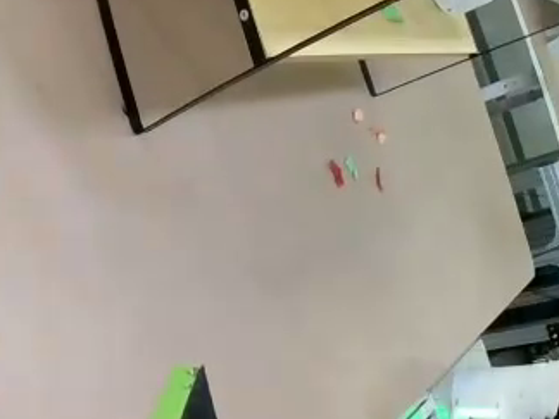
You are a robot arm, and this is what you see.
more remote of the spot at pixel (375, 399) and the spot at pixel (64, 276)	the spot at pixel (375, 399)
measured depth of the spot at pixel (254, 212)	60.7 cm
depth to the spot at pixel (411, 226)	82.9 cm
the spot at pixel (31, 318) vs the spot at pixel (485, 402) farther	the spot at pixel (485, 402)
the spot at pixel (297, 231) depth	64.1 cm
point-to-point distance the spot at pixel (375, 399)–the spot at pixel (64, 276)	37.6 cm
